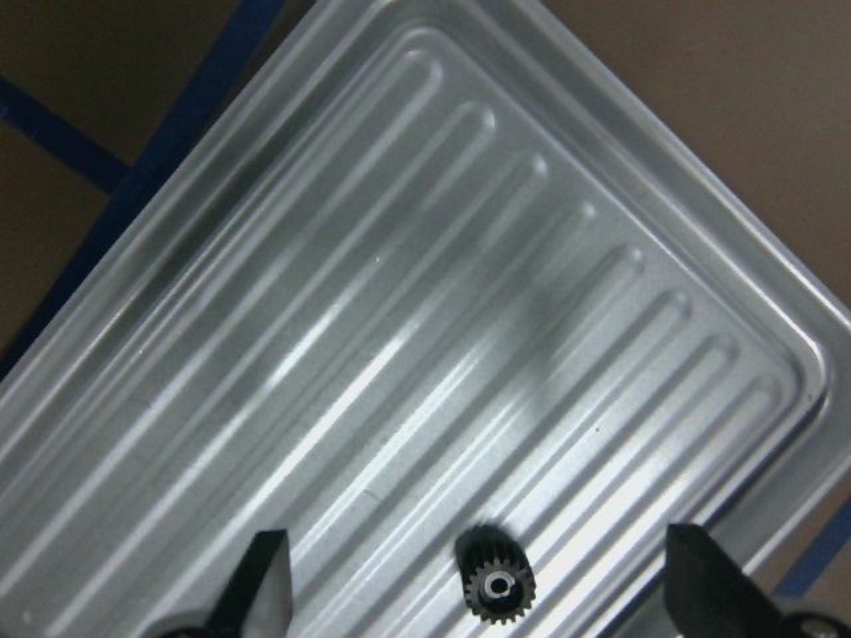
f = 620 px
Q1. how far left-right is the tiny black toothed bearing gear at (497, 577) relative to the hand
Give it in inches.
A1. 0.4 inches to the right

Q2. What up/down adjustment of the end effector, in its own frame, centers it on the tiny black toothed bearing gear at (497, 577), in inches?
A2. 0.9 inches down

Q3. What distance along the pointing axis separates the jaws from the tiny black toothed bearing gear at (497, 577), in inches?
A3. 0.9 inches

